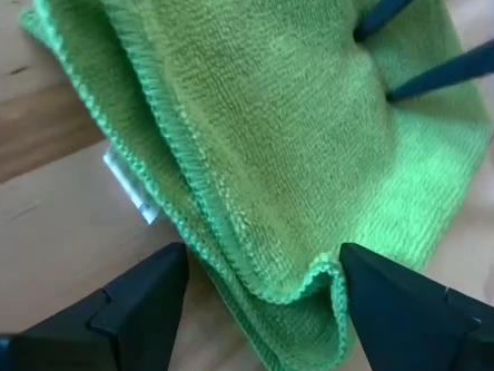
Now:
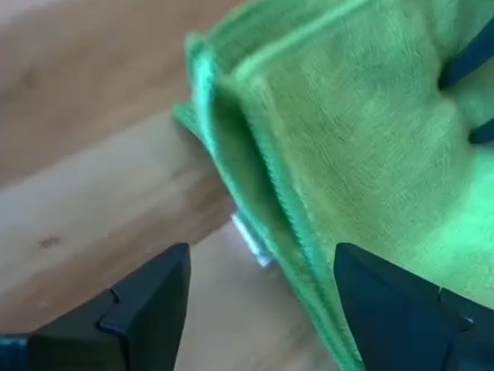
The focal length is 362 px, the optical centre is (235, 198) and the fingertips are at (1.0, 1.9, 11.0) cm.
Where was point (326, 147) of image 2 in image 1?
[226, 79]
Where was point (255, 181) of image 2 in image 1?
[126, 103]
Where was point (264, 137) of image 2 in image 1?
[139, 52]
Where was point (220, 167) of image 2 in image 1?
[74, 77]
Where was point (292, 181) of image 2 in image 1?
[180, 113]
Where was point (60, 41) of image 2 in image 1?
out of view
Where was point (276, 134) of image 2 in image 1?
[157, 51]
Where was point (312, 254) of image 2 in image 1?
[205, 200]
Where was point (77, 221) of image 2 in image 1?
out of view
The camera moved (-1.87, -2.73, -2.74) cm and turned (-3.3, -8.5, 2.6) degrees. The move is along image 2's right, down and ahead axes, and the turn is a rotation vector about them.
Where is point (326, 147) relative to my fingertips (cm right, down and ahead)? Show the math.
Match in image 1: (226, 79)
Lens distortion: small
With the camera's turn undone = (226, 79) rotated by (3.3, 8.5, -2.6) degrees = (274, 54)
Parallax in y = 54 - 147 = -93 px
Pixels from centre = 54 - 198 = -144 px
Depth = (focal length * move down - pixels from centre * move ahead) / parallax = (362 * (-2.73) - (-144) * (-2.74)) / (-93) = (-988.26 - 394.56) / (-93) = -1382.82 / (-93) = 14.9 cm
Right of the camera = (x - centre x) * depth / focal length = (326 - 235) * 14.9 / 362 = 3.7 cm
Down from the camera = (y - centre y) * depth / focal length = (147 - 198) * 14.9 / 362 = -2.1 cm
From the fingertips = (right, down, depth) - fingertips = (3.7, -2.1, 14.9) - (1.0, 1.9, 11.0) = (2.7, -4.0, 3.9) cm
Would closing now pinch that exact spot? no
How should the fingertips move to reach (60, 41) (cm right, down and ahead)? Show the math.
Match in image 1: out of view, so can't triangulate
Depth: about 10.8 cm
Right of the camera = (x - centre x) * depth / focal length = (60 - 235) * 10.8 / 362 = -5.2 cm
Down from the camera = (y - centre y) * depth / focal length = (41 - 198) * 10.8 / 362 = -4.7 cm
From the fingertips = (right, down, depth) - fingertips = (-5.2, -4.7, 10.8) - (1.0, 1.9, 11.0) = (-6.2, -6.6, -0.2) cm
Would closing now pinch that exact spot? no
